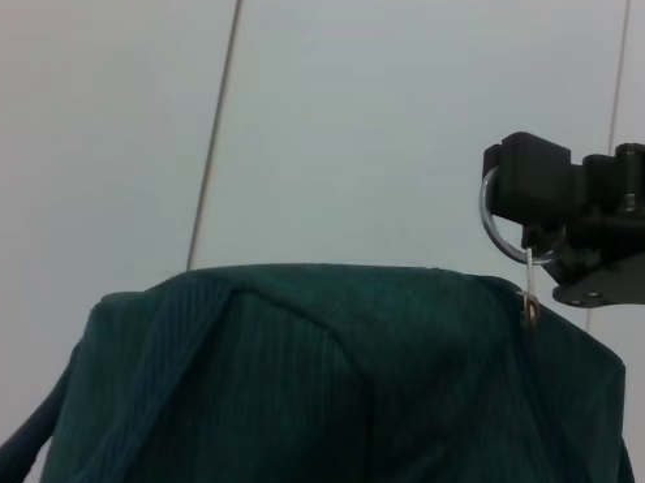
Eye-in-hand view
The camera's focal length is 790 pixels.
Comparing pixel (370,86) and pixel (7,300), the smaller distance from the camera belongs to pixel (7,300).
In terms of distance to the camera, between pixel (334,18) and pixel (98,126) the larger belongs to pixel (334,18).
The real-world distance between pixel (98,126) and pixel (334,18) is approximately 19.0 centimeters.
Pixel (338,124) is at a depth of 55.8 centimeters.
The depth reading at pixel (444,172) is 60.4 centimeters.
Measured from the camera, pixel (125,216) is 47.8 centimeters away.
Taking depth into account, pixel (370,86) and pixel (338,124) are 4.0 centimeters apart.
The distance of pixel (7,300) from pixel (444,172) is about 32.6 centimeters.
